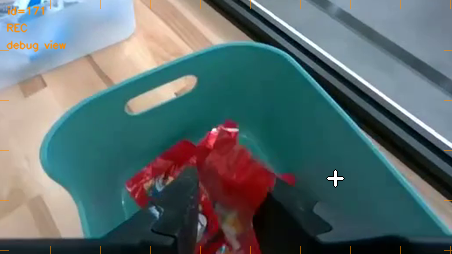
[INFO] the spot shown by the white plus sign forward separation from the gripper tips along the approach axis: 4.6 centimeters
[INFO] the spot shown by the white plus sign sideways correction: Right: 6.4 centimeters
